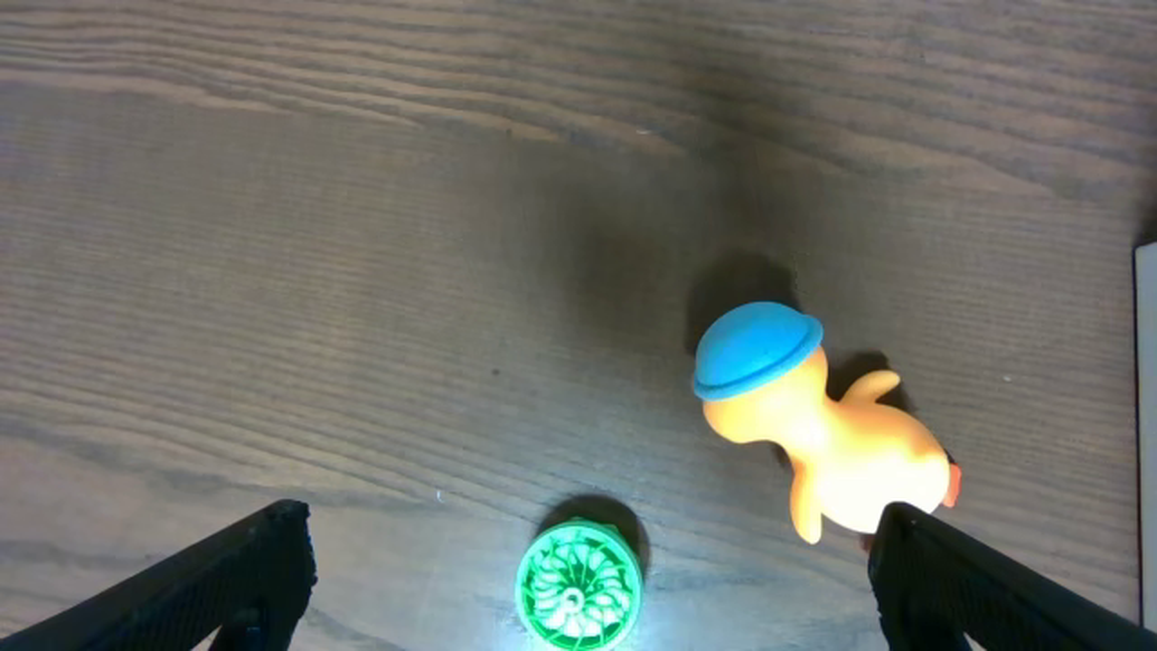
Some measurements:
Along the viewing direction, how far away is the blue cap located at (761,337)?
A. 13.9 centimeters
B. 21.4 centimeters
B.
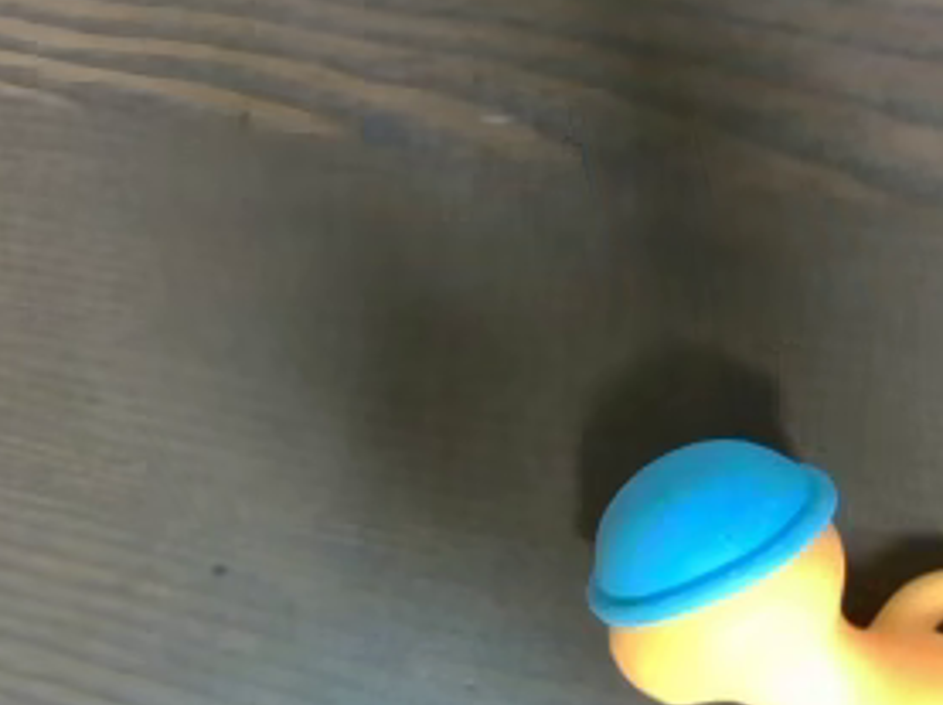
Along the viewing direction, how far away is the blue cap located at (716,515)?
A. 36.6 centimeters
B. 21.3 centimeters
B.
